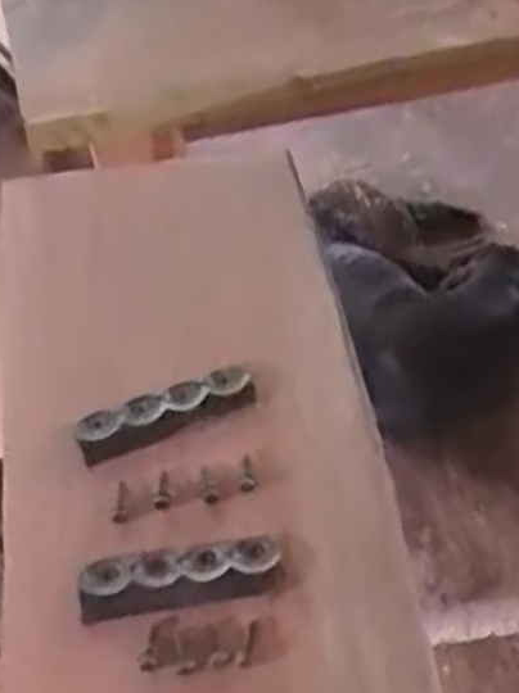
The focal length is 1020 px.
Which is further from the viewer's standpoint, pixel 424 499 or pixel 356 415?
pixel 424 499

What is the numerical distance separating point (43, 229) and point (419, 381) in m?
0.946

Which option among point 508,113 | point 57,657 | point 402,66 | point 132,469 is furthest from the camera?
point 508,113

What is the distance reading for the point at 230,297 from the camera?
2.358ft

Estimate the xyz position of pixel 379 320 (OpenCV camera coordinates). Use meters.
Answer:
(0.182, -0.040, 1.532)

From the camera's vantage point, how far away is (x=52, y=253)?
777 mm

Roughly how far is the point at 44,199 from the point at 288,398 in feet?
0.832

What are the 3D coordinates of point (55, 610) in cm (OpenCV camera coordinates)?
(-10.9, 14.2, 55.8)

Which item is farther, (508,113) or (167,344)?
(508,113)

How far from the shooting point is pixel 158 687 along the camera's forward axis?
52.5cm

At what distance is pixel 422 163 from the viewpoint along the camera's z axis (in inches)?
82.99

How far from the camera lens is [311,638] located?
1.757ft

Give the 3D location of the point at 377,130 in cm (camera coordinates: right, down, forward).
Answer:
(24.8, -45.6, 213.6)

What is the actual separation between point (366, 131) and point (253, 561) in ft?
5.500

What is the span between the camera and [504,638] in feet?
4.768

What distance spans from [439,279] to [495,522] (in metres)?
0.405

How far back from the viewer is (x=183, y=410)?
2.033ft

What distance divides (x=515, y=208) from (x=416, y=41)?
108.7cm

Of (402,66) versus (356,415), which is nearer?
(356,415)

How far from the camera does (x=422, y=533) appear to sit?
5.072ft

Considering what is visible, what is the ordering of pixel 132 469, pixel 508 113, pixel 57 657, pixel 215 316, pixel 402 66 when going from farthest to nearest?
pixel 508 113 > pixel 402 66 > pixel 215 316 > pixel 132 469 > pixel 57 657

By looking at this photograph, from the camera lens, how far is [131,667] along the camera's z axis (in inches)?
20.95

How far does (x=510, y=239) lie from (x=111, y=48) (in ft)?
3.707
